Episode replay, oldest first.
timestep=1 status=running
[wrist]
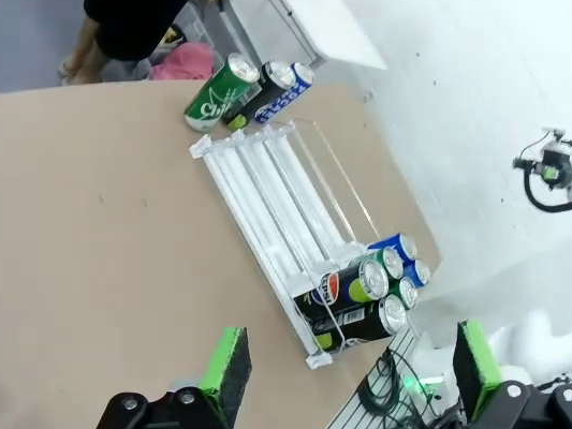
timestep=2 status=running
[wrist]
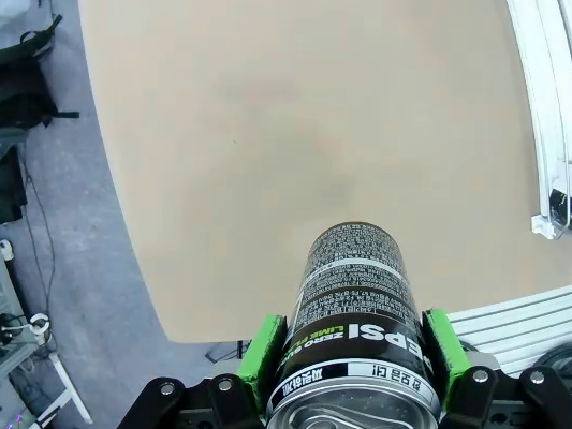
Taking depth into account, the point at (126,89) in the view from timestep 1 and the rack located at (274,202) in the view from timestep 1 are 29.3 cm apart.
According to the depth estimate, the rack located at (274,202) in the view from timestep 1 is 63.5 cm from the camera.
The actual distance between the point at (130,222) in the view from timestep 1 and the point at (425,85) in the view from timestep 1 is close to 161.3 cm.
